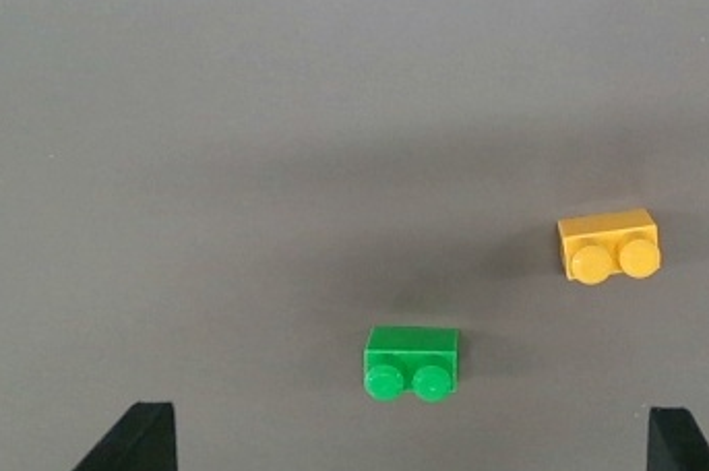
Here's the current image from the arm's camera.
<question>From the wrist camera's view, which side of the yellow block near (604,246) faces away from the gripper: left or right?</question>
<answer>right</answer>
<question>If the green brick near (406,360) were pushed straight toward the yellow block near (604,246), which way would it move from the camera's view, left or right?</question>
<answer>right</answer>
